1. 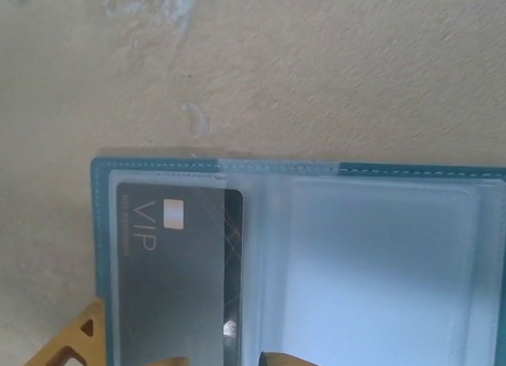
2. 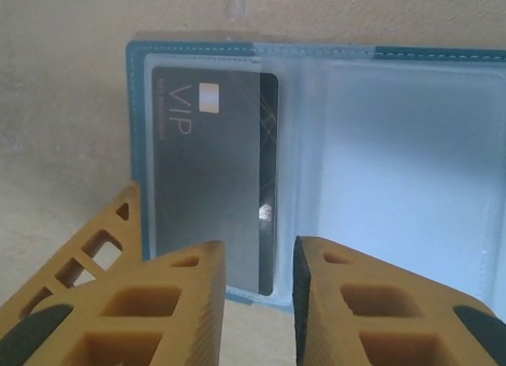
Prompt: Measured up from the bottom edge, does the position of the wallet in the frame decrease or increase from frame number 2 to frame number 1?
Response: Decrease.

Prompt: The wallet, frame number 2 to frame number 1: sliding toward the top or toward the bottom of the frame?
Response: Toward the bottom.

